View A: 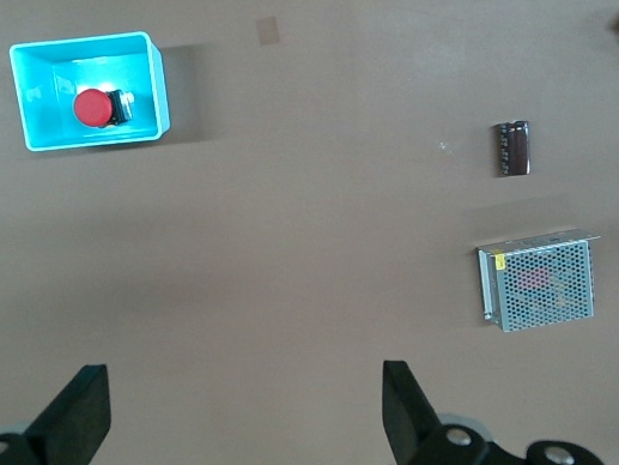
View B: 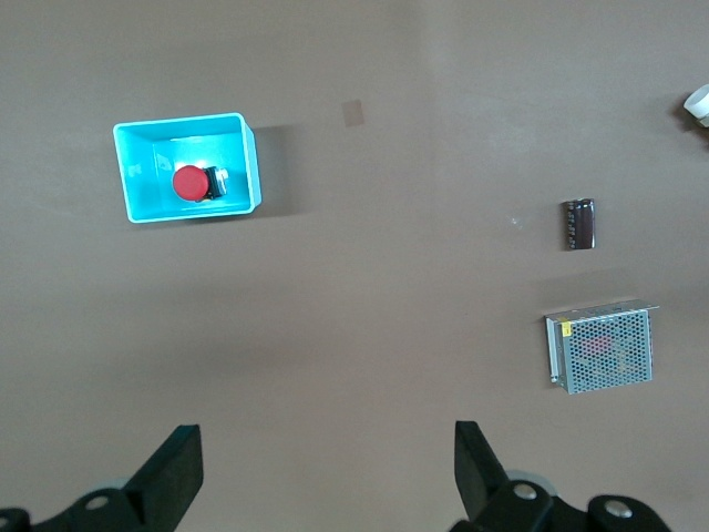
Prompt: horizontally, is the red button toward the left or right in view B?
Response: left

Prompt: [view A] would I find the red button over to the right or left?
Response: left

